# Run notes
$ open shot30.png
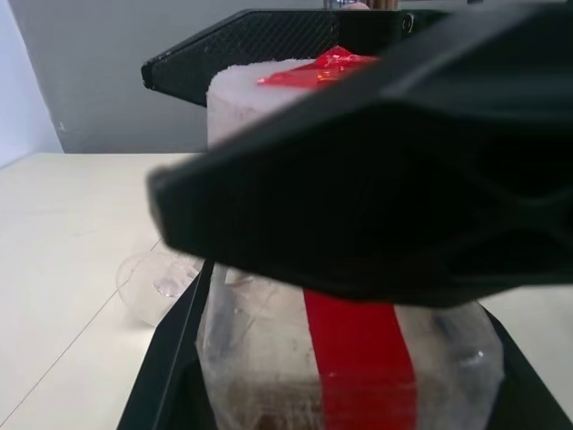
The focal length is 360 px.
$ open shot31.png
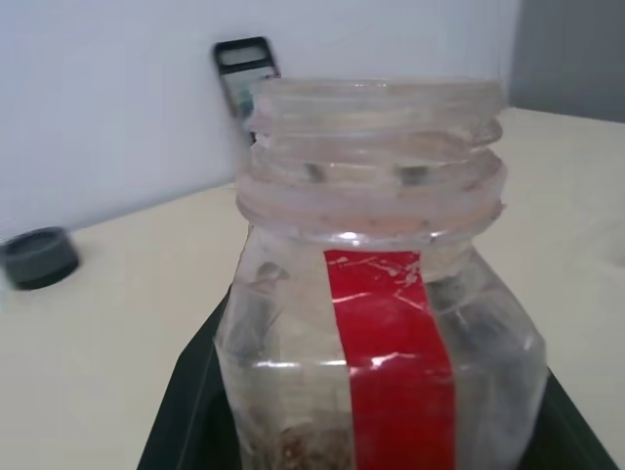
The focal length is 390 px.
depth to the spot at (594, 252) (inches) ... 14
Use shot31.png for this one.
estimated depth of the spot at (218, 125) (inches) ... 22
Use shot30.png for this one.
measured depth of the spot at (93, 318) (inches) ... 12
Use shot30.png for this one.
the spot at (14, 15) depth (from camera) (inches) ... 26
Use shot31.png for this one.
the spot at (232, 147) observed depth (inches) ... 23
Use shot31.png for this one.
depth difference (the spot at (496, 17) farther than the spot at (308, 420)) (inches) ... 29
